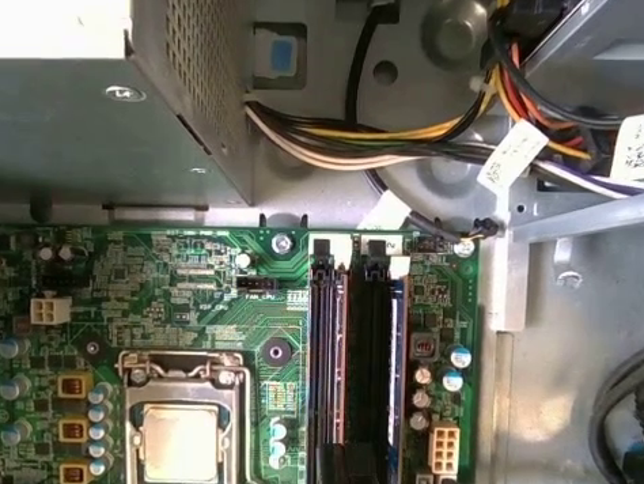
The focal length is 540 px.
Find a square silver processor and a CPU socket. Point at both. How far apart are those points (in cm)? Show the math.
Square silver processor: at (180, 453), depth ≈ 21.7 cm
CPU socket: at (188, 399), depth ≈ 21.5 cm
Gap across the image ≈ 2.3 cm
Depth gap = 21.7 − 21.5 = 0.2 cm
Total distance = √(gap across the image² + depth gap²) = √(2.3² + 0.2²) = 2.3 cm
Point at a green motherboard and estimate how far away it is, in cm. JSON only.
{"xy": [125, 373], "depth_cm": 21.7}
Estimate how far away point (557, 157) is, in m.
0.196
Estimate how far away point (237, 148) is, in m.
0.176
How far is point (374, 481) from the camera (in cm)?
13.9
